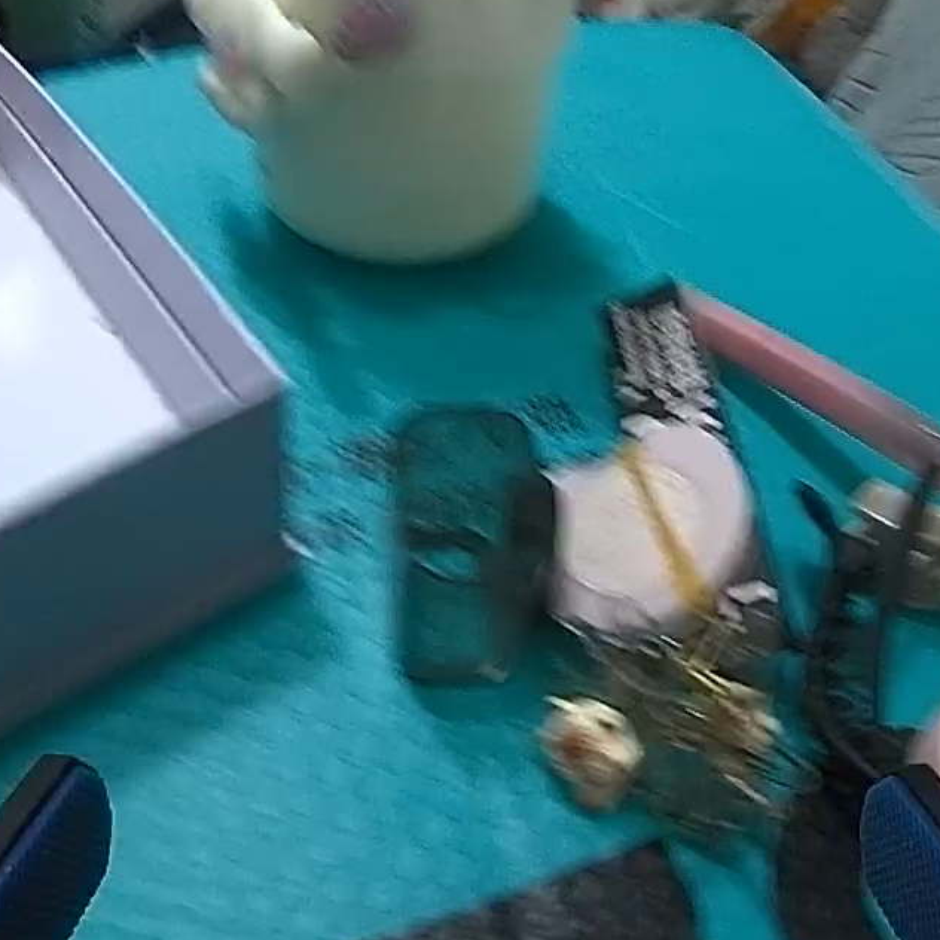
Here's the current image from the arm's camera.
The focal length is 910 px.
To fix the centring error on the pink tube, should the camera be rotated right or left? Right.
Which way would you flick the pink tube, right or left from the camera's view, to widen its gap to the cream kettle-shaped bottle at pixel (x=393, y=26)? Right.
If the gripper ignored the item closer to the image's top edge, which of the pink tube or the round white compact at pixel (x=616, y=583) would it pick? The round white compact.
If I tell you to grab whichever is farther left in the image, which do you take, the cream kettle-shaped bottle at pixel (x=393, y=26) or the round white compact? The cream kettle-shaped bottle.
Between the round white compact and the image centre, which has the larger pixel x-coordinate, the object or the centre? The object.
